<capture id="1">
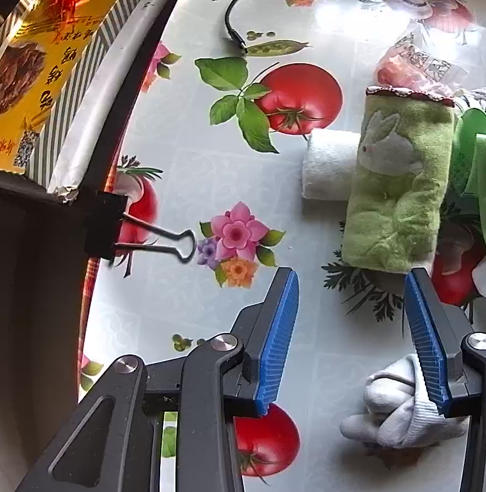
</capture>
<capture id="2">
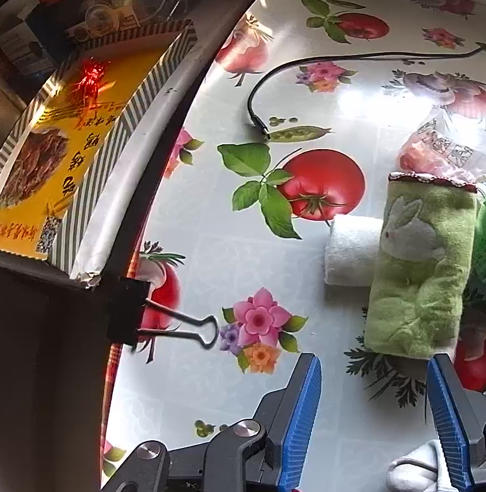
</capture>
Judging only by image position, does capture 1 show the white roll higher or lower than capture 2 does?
higher
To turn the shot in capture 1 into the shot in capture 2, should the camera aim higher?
yes
